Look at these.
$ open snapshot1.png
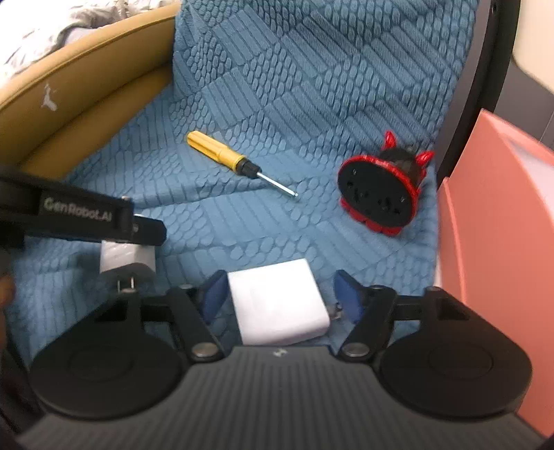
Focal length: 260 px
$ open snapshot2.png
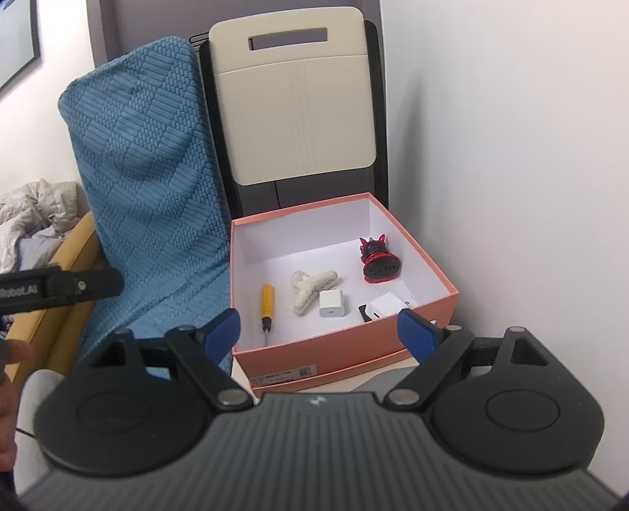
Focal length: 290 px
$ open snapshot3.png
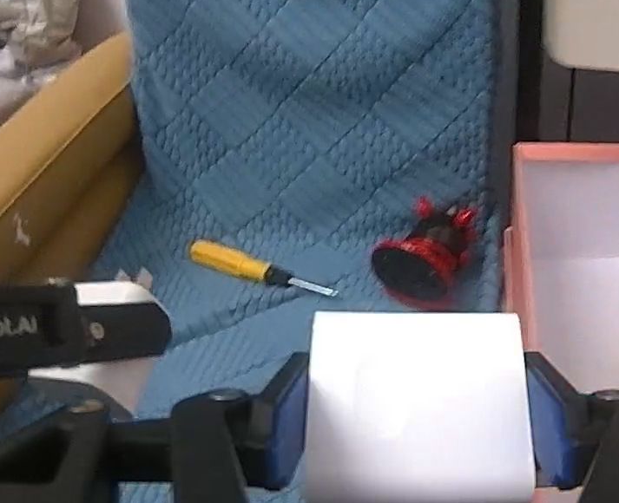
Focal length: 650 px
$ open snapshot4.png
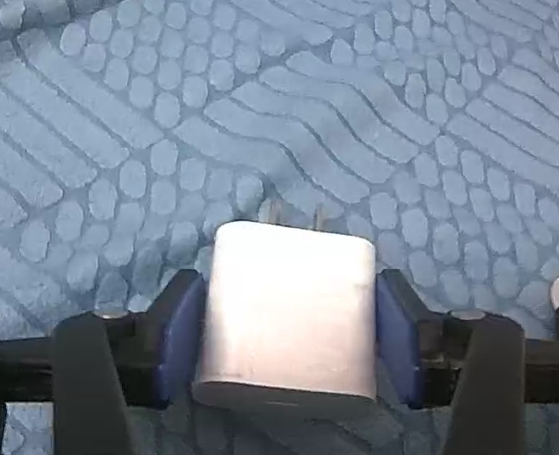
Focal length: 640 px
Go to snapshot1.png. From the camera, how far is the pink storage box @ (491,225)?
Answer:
15.7 centimetres
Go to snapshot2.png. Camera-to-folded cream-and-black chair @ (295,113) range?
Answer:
47.5 centimetres
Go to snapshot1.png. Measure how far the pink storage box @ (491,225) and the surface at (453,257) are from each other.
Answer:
5.3 centimetres
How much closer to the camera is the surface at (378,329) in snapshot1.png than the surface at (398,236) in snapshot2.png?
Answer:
43.3 centimetres
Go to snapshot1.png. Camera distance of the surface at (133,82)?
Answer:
25.0 centimetres
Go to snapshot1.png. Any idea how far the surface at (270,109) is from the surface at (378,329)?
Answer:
24.0 centimetres
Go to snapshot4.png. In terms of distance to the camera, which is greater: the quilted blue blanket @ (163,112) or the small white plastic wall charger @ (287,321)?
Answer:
the quilted blue blanket
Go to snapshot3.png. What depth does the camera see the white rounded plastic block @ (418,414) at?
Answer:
11.7 centimetres
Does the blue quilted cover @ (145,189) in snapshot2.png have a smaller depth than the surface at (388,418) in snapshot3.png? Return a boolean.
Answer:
false
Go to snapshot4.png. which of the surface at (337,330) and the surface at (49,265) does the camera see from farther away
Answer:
the surface at (49,265)
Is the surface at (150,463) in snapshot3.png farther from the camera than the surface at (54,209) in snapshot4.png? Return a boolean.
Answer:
false
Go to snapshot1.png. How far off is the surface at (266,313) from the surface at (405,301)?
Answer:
6.4 centimetres
